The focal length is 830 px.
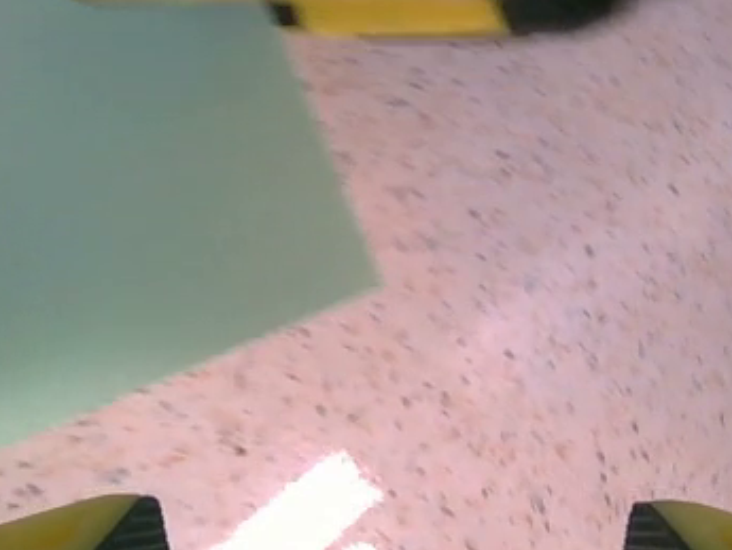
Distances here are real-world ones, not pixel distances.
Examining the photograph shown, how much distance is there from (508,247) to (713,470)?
0.119 metres

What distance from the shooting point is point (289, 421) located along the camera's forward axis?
0.634ft

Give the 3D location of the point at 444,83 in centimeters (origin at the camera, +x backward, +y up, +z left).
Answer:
(-22.7, 5.3, -2.2)

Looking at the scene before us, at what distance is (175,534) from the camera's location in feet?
0.579

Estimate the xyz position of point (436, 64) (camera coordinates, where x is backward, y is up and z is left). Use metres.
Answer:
(-0.226, 0.058, -0.019)

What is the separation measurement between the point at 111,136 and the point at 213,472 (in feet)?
0.246

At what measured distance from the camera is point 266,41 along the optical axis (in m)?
0.196

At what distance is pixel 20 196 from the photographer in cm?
16.3

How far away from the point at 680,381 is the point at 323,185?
0.149m

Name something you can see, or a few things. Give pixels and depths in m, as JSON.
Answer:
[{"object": "sheet", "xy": [22, 194], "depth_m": 0.163}]

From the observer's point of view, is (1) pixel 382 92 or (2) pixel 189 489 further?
(1) pixel 382 92

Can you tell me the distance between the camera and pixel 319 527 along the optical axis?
19.6 centimetres

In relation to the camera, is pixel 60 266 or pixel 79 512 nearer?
pixel 79 512

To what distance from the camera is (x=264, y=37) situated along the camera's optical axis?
196mm

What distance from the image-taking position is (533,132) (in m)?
0.246

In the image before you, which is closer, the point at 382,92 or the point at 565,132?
the point at 382,92

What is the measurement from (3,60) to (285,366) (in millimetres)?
88

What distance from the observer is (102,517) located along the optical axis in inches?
3.30
